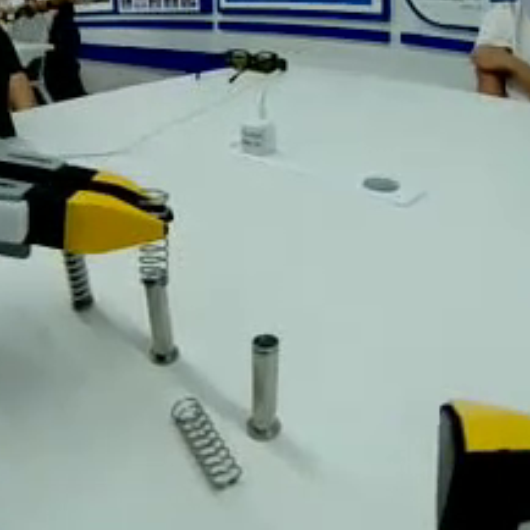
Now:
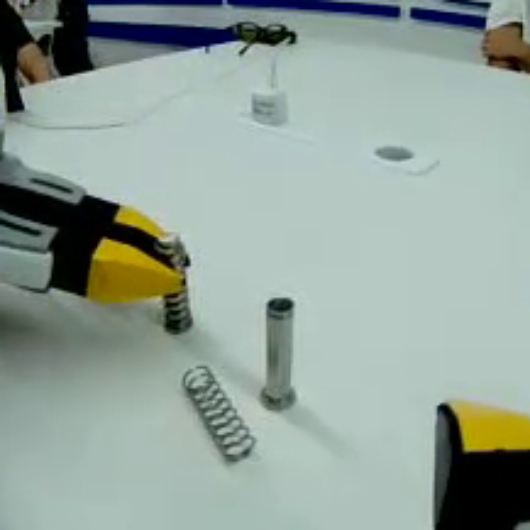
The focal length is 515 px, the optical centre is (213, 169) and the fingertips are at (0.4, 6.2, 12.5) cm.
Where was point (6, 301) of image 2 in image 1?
out of view
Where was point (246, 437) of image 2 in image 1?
[232, 466]
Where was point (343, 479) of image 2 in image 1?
[329, 505]
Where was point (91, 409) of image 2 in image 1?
[81, 436]
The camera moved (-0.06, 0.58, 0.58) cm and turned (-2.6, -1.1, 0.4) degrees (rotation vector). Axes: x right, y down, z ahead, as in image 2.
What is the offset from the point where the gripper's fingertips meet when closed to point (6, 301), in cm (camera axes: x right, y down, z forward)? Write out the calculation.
In image 1: out of view, so can't triangulate
Depth ~ 30.6 cm
Right of the camera ~ -13.4 cm
Down from the camera ~ 8.5 cm
From the fingertips = (right, down, depth) - fingertips = (-13.4, 8.5, 30.6) - (0.4, 6.2, 12.5) = (-13.8, 2.3, 18.1) cm
Between the fingers? no
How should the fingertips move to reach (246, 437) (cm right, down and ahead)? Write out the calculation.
In image 1: (232, 466)
Lens distortion: too large to triangulate
Depth ~ 19.3 cm
Right of the camera ~ 1.4 cm
Down from the camera ~ 11.1 cm
From the fingertips = (right, down, depth) - fingertips = (1.4, 11.1, 19.3) - (0.4, 6.2, 12.5) = (1.0, 4.9, 6.8) cm
Between the fingers? no
